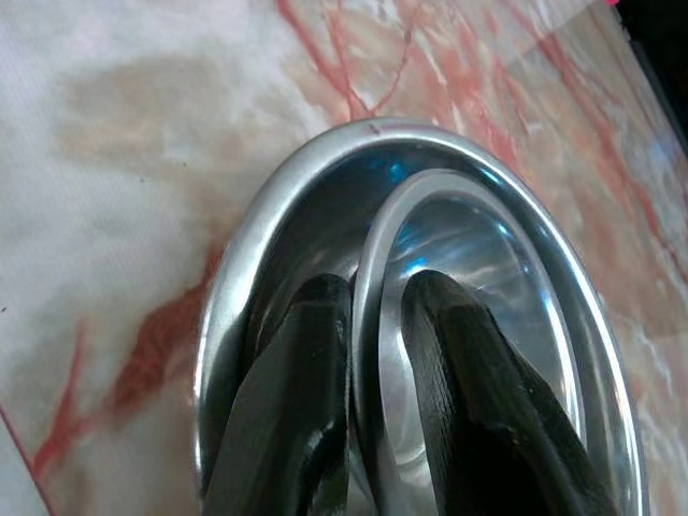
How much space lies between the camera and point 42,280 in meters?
0.102

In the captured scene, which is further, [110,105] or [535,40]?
[535,40]

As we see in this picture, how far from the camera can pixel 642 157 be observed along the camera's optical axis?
51.5 cm

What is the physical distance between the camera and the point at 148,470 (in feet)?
0.337

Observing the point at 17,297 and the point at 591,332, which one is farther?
the point at 591,332

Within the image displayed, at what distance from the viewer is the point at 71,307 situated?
10.4cm

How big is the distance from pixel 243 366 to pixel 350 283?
0.100ft

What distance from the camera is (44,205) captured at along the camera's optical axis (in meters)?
0.107

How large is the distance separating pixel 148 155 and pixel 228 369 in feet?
0.241

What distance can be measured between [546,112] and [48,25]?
346 mm

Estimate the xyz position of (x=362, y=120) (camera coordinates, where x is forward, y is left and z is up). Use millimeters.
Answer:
(135, -4, 42)

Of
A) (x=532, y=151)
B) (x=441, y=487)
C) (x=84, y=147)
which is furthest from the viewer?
(x=532, y=151)

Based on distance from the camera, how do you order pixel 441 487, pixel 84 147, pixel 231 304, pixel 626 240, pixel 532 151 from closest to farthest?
pixel 441 487, pixel 231 304, pixel 84 147, pixel 532 151, pixel 626 240

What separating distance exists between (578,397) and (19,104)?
0.685ft

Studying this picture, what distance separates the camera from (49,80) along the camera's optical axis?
118 mm

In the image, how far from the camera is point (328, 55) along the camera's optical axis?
0.654 ft

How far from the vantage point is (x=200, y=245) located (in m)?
0.129

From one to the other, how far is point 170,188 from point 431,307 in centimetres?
8.9

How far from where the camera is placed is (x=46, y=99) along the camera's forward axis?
11.6 centimetres

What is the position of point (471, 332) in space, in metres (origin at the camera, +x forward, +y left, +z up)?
(0.072, -0.020, -0.012)

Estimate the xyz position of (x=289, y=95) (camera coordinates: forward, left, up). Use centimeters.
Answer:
(17.5, 2.4, 6.5)

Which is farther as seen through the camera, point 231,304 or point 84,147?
point 84,147

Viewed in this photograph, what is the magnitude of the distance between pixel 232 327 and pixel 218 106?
90 mm
